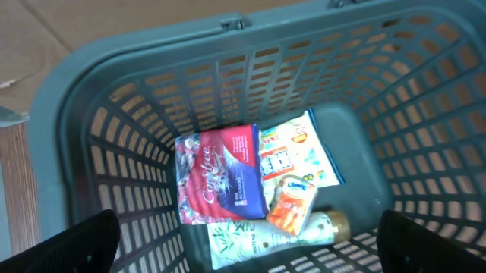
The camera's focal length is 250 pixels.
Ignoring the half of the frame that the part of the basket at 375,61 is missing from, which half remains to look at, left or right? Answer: Right.
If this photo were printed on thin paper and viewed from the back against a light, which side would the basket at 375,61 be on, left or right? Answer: Left.
